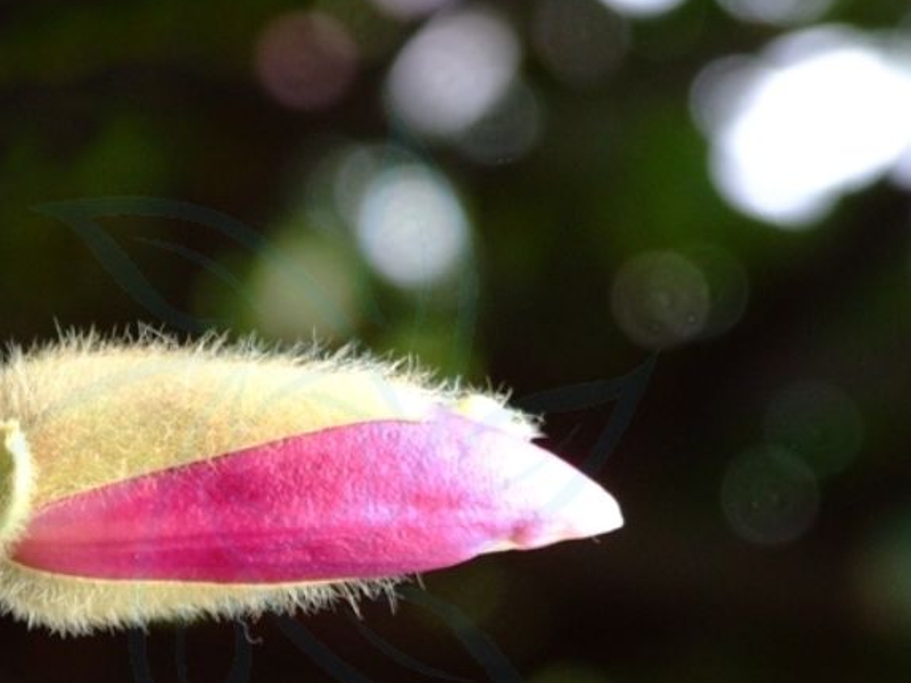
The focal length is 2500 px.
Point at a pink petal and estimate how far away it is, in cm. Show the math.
Location: (323, 507)
Edges: (18, 545), (595, 483)
Size in the image = √((595 - 18)² + (545 - 483)²) = 580 px
True size ≈ 3.5 cm
Depth = focal length × true size / size in the image = 2500 × 3.5 / 580 = 15.1 cm
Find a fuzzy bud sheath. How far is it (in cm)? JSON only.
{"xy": [213, 483], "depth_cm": 15.0}
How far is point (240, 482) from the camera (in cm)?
15.0
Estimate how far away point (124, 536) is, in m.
0.152
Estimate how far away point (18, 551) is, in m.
0.153
